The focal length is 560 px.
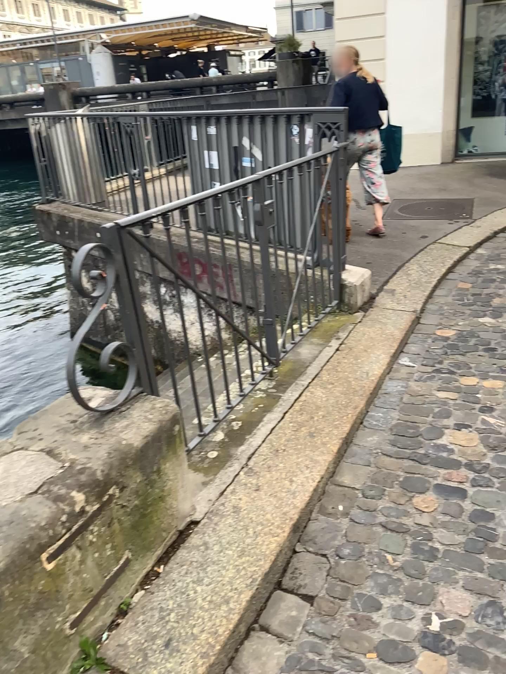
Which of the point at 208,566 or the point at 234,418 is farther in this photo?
the point at 234,418

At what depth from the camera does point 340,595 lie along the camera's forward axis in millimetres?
1743

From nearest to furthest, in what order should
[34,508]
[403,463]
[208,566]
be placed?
1. [34,508]
2. [208,566]
3. [403,463]

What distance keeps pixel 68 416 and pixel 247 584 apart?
30.6 inches

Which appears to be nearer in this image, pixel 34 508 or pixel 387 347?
pixel 34 508

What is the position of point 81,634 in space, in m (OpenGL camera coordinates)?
(-0.45, -0.81, -1.49)

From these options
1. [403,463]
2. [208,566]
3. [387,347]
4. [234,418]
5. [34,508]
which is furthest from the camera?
[387,347]

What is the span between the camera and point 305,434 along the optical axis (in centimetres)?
243

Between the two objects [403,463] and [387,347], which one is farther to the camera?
[387,347]

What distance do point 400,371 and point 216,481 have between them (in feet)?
4.17

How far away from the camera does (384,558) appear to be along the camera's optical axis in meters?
1.85

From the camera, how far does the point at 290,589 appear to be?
1.77 m

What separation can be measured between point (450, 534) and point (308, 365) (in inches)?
47.5

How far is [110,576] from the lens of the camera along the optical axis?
1.67 metres

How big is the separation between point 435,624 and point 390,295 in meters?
2.52

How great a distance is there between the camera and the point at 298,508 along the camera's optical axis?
79.6 inches

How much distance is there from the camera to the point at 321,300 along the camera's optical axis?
12.6ft

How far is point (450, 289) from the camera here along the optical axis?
3945 millimetres

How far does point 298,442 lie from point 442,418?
0.69 m

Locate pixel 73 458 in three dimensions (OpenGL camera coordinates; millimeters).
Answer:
(-513, -371, -1620)

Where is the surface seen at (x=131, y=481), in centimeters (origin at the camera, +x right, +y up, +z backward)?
(-35, -45, -164)

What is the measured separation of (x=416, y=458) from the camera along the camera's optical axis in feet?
7.54

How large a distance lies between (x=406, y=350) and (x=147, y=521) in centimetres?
191
